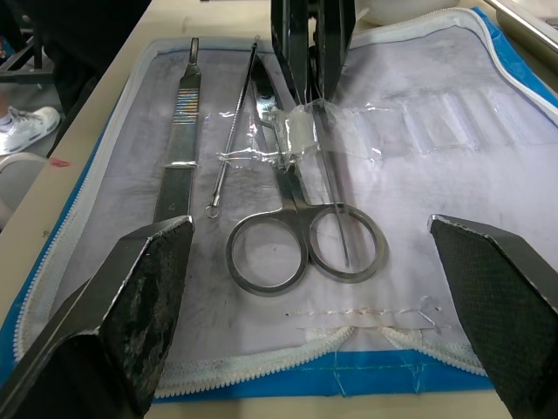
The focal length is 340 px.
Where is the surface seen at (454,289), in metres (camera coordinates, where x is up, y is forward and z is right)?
(-0.021, 0.086, 0.045)

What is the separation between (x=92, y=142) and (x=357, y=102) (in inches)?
4.08

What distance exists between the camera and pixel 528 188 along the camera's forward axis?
105mm

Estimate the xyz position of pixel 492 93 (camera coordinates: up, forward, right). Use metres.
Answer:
(0.045, 0.133, 0.084)

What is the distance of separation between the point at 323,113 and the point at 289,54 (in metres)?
0.03

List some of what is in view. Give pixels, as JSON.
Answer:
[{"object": "ring-handled scissors", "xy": [301, 229]}]

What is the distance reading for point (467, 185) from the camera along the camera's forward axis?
10.8cm

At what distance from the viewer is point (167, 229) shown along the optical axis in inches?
3.36

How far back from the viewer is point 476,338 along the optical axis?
0.08 m

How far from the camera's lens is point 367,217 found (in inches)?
3.97

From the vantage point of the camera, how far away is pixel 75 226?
0.323ft

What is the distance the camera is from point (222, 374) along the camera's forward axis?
0.08 m

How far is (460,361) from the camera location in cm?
7.7

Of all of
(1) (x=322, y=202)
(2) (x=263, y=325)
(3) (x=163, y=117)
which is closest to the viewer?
(2) (x=263, y=325)

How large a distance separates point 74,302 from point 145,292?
0.039ft

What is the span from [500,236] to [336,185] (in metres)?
0.05

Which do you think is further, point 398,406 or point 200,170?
point 200,170

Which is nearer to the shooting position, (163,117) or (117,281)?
(117,281)
